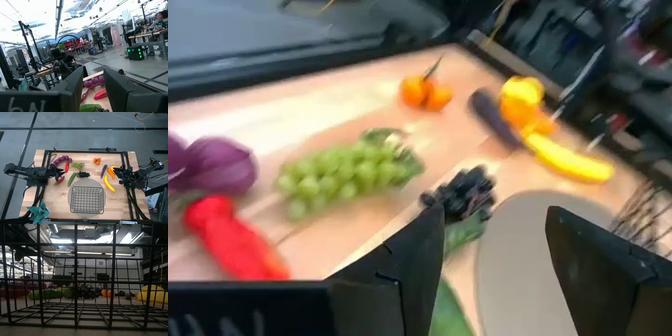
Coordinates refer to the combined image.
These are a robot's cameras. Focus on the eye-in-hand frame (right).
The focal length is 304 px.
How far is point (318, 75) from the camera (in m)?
0.441
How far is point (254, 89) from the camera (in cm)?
37.3
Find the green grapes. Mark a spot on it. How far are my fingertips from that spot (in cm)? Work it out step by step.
Where the fingertips would meet: pixel (492, 224), depth ≈ 11.0 cm
Green grapes: pixel (341, 173), depth ≈ 27.4 cm
Ahead = object depth - fingertip depth = 27.4 - 11.0 = 16.4 cm
Right of the fingertips ≈ -12.2 cm
Down from the fingertips ≈ -1.8 cm
Total distance = √(ahead² + right² + down²) = √(16.4² + (-12.2)² + (-1.8)²) = 20.5 cm
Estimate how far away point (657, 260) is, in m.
0.066
